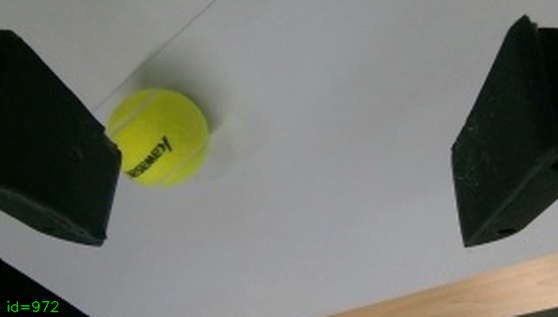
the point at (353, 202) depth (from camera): 34.4cm
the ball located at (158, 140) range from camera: 27.2cm
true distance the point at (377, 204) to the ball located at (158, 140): 17.3cm
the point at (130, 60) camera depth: 31.2cm
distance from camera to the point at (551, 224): 31.0cm
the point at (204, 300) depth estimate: 49.1cm
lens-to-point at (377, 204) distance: 33.9cm
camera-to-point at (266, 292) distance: 45.1cm
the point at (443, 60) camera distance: 25.6cm
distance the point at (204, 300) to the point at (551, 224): 36.0cm
